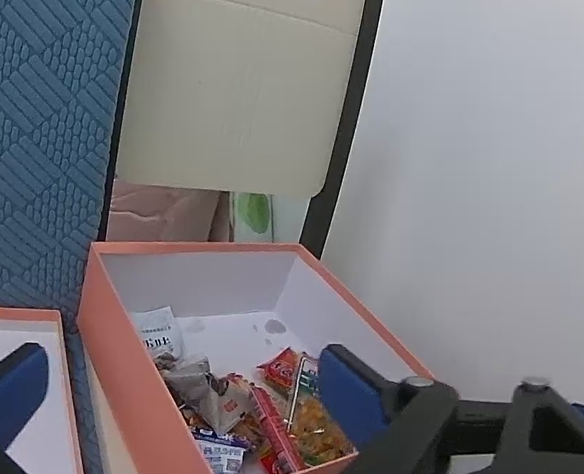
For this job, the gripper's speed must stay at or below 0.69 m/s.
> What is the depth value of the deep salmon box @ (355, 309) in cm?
67.3
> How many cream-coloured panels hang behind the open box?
There is one cream-coloured panel behind the box.
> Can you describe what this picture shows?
A deep pinkish-orange box with a white interior holds a jumble of colourful packets, with a cream panel on a dark frame and a blue quilted surface behind it and blurred dark gripper parts in the foreground.
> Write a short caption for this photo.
An open salmon-edged box holding assorted packets stands beside a pale wall.
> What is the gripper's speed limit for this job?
The gripper's speed limit is 0.69 m/s.
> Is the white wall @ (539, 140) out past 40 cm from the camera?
yep
